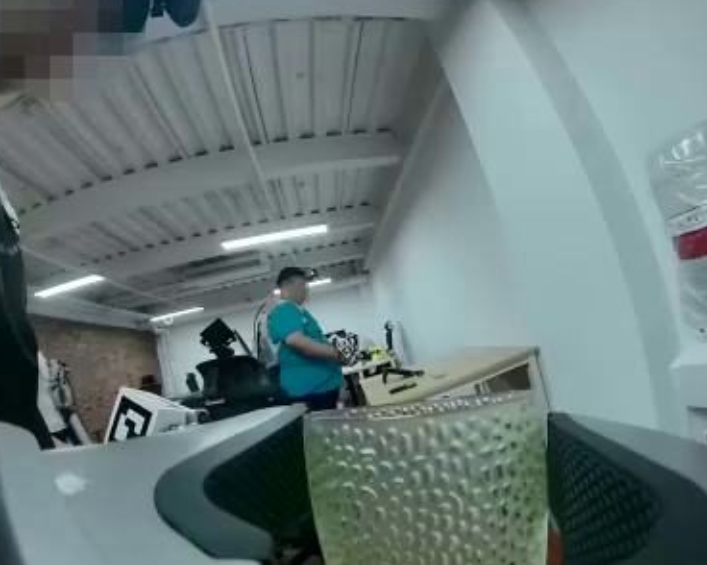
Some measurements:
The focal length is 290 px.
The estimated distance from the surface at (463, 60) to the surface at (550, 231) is 98.4 cm.
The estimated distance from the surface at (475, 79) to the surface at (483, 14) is 31.0 cm.
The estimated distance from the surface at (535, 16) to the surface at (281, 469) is 170.4 cm.
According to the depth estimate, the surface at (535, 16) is 86.3 cm from the camera.
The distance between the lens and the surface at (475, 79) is 111.2 cm.
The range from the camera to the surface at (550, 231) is 90.5 cm.
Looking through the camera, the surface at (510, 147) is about 101.5 cm away.
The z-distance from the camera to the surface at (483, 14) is 91.7 cm.
